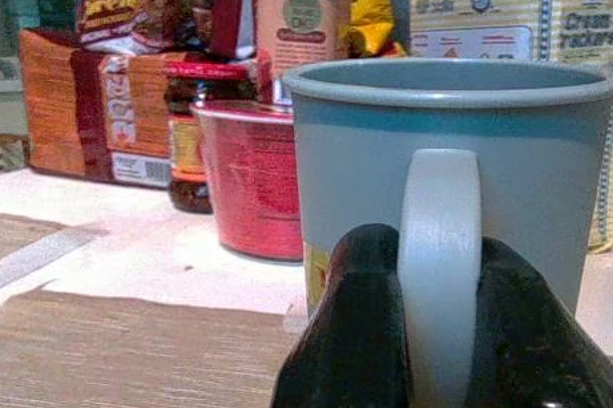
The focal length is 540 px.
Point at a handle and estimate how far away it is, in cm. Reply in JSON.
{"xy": [442, 202], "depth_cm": 8.5}
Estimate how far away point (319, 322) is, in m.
0.069
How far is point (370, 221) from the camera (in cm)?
11.8
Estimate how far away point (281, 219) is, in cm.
29.6
